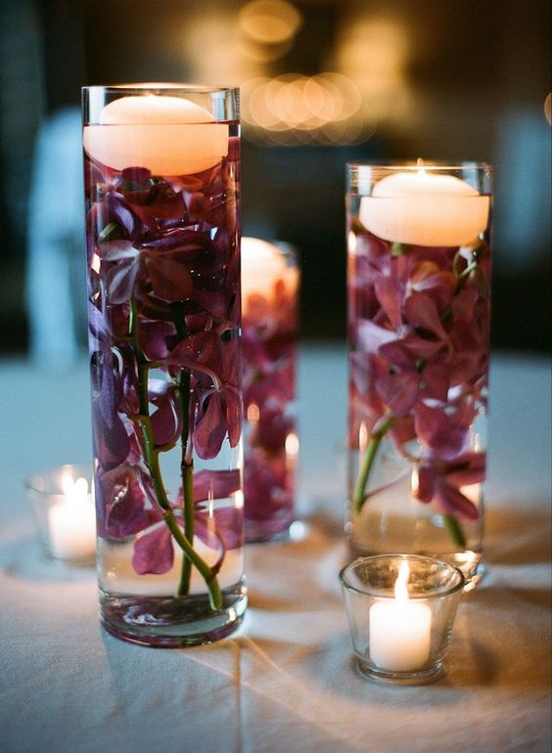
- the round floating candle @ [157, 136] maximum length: 75 millimetres.
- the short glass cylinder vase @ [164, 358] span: 302 millimetres.
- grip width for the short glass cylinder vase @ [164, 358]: 80 millimetres.
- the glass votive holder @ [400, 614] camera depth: 833 millimetres.
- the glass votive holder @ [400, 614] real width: 67 millimetres.
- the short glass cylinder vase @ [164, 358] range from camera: 858 millimetres.
